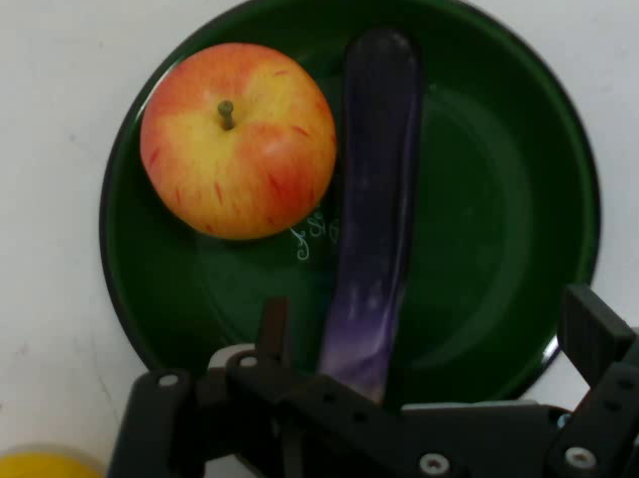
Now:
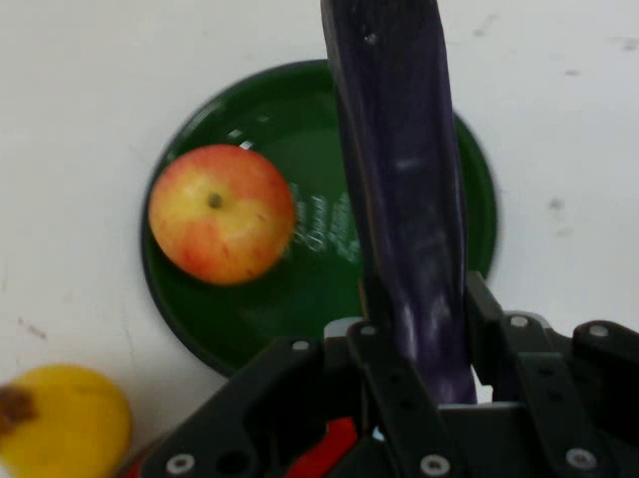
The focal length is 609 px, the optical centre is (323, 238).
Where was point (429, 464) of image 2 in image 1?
on the gripper
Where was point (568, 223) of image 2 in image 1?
out of view
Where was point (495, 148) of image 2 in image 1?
[563, 71]
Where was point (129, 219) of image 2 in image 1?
[86, 235]
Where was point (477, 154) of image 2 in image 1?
[548, 82]
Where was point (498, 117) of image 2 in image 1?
[561, 27]
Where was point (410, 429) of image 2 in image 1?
on the gripper
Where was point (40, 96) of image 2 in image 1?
out of view
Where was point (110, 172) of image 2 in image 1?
[52, 176]
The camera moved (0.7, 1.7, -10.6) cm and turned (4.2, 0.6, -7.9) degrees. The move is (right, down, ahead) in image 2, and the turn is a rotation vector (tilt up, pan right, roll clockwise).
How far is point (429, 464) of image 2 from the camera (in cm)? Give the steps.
Match in image 1: it moves with the camera, so can't triangulate
Depth ≈ 9.5 cm
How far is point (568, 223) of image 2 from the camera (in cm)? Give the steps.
Match in image 1: out of view, so can't triangulate
Depth ≈ 39.2 cm
